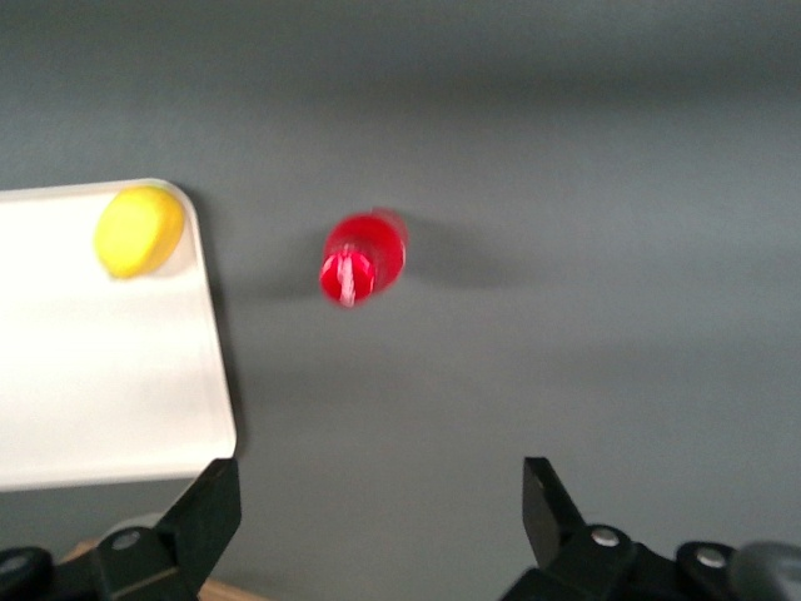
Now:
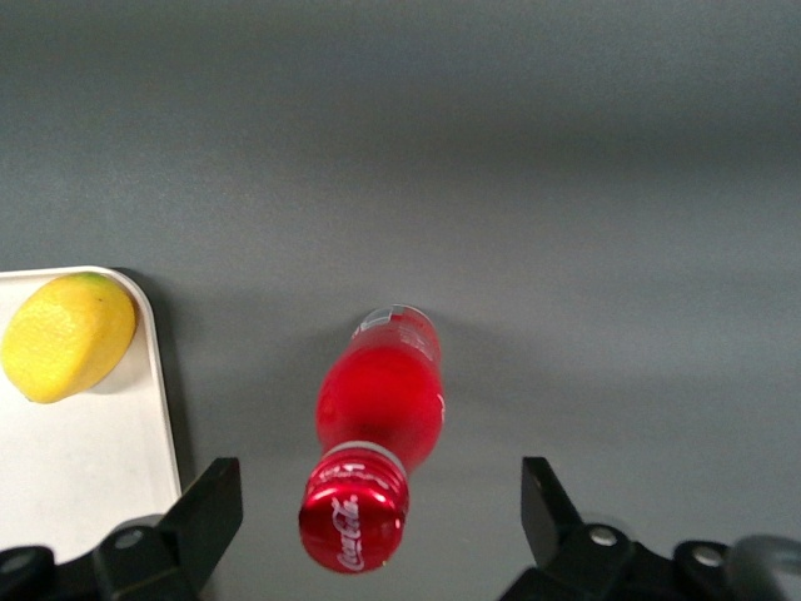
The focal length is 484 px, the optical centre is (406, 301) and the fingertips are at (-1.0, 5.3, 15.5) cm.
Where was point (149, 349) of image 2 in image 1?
[195, 243]
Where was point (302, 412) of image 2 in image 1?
[309, 288]
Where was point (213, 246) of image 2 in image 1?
[239, 164]
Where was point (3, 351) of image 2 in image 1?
[95, 241]
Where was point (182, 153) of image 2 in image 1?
[214, 94]
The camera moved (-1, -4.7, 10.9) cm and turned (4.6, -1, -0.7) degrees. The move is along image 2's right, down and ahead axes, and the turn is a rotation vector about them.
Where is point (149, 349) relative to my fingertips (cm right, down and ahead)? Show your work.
In image 1: (195, 243)
Lens distortion: small
With the camera's turn undone = (195, 243) rotated by (-4.6, 1, 0.7) degrees = (207, 280)
Parallax in y = 280 − 349 = -69 px
Pixels from centre = 280 − 301 = -21 px
Depth = (focal length × move down − pixels from centre × move ahead) / parallax = (484 × (-4.7) − (-21) × 10.9) / (-69) = (-2274.8 − (-228.9)) / (-69) = -2045.9 / (-69) = 29.7 cm
Right of the camera = (x − centre x) × depth / focal length = (149 − 406) × 29.7 / 484 = -15.8 cm
Down from the camera = (y − centre y) × depth / focal length = (349 − 301) × 29.7 / 484 = 2.9 cm
Offset = (right, down, depth) − fingertips = (-15.8, 2.9, 29.7) − (-1.0, 5.3, 15.5) = (-14.8, -2.4, 14.2) cm
Between the fingers? no
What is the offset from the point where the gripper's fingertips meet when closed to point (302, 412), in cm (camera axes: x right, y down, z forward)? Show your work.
In image 1: (309, 288)
Lens distortion: small
With the camera's turn undone = (309, 288) rotated by (-4.6, 1, 0.7) degrees = (318, 326)
Parallax in y = 326 − 412 = -86 px
Pixels from centre = 326 − 301 = 25 px
Depth = (focal length × move down − pixels from centre × move ahead) / parallax = (484 × (-4.7) − 25 × 10.9) / (-86) = (-2274.8 − 272.5) / (-86) = -2547.3 / (-86) = 29.6 cm
Right of the camera = (x − centre x) × depth / focal length = (302 − 406) × 29.6 / 484 = -6.4 cm
Down from the camera = (y − centre y) × depth / focal length = (412 − 301) × 29.6 / 484 = 6.8 cm
Offset = (right, down, depth) − fingertips = (-6.4, 6.8, 29.6) − (-1.0, 5.3, 15.5) = (-5.4, 1.5, 14.1) cm
Between the fingers? no
